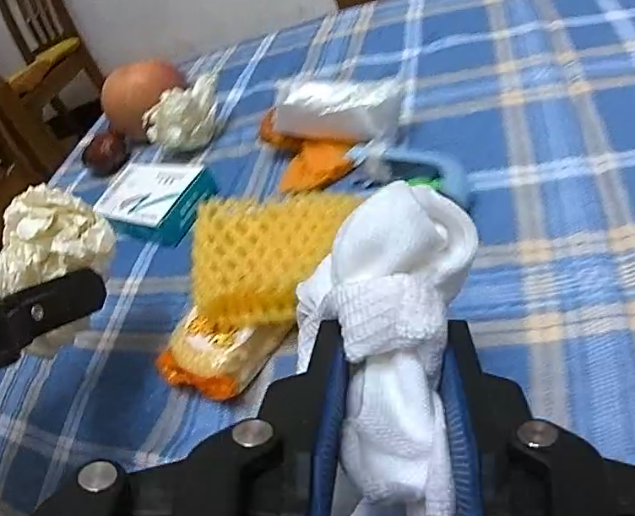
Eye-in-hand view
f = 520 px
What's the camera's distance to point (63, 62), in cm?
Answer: 164.6cm.
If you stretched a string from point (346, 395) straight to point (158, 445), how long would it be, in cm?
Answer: 13.7cm.
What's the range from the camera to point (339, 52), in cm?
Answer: 39.3cm.
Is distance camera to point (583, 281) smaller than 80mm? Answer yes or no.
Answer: No.
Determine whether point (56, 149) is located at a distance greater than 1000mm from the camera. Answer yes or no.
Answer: Yes.
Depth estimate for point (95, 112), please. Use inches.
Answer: 84.4in.
